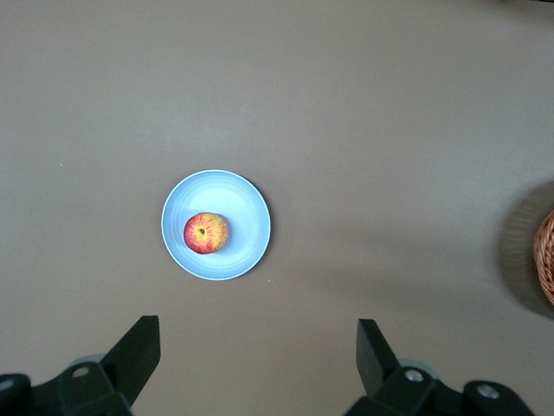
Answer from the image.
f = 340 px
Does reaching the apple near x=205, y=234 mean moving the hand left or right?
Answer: left
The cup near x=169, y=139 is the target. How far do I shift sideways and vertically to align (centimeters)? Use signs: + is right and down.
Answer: not found
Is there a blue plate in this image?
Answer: yes
